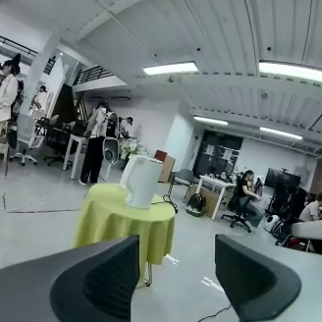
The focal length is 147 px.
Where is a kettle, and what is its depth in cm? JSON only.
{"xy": [141, 181], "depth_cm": 68.5}
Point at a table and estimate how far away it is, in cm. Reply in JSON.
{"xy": [123, 221], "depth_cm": 57.7}
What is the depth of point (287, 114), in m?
3.033
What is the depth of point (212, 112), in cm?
459.8
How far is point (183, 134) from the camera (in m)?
5.031
